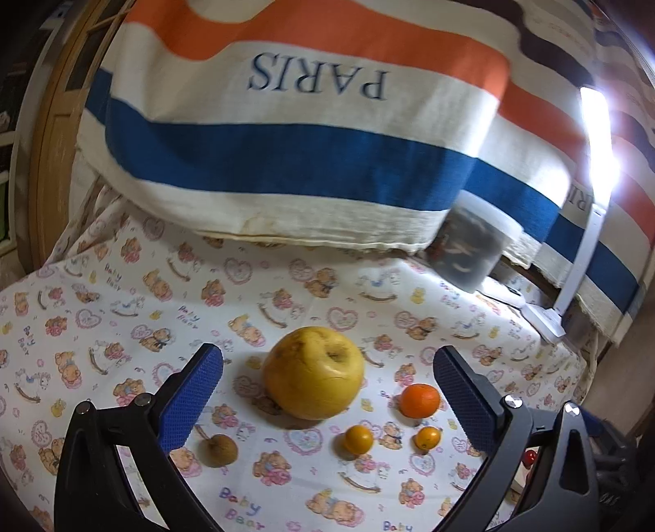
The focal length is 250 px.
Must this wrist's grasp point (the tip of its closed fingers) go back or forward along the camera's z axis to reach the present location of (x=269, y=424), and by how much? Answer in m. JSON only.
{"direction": "forward", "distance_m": 0.058}

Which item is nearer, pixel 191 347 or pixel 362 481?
pixel 362 481

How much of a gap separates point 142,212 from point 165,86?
17.2 centimetres

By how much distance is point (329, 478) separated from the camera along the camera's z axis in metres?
0.158

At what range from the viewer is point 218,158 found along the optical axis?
188 mm

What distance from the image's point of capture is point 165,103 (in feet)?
0.499

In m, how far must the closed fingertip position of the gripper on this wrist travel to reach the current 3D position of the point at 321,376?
0.070

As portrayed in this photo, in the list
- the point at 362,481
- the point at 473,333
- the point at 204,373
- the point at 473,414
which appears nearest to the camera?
the point at 473,414

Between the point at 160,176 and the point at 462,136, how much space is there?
11.00 inches

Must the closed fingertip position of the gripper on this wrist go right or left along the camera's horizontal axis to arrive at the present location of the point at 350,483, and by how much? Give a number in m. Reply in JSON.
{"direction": "right", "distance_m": 0.021}

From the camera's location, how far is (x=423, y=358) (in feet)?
0.982

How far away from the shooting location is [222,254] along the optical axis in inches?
10.70

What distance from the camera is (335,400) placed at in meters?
0.186

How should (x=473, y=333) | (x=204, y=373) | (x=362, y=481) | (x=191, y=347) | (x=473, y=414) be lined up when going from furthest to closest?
(x=473, y=333), (x=191, y=347), (x=362, y=481), (x=204, y=373), (x=473, y=414)

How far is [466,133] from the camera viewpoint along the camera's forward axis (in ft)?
0.610

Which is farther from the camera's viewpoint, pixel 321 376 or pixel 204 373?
pixel 321 376

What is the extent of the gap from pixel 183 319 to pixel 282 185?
18.7 centimetres

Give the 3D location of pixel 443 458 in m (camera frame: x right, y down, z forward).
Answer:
(0.134, 0.210, 0.205)

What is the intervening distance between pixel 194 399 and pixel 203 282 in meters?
0.226

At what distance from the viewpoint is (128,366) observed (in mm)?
166

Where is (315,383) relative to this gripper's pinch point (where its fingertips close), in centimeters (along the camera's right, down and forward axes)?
(-0.8, 5.0, 5.1)

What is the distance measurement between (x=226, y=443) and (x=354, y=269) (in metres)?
0.203

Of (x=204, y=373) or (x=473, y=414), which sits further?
(x=204, y=373)

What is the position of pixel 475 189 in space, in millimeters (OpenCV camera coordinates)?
(209, -118, 292)

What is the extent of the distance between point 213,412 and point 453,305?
10.80 inches

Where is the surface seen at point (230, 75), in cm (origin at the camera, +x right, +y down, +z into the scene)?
(-7.8, -16.0, 14.6)

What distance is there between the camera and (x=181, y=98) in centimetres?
15.2
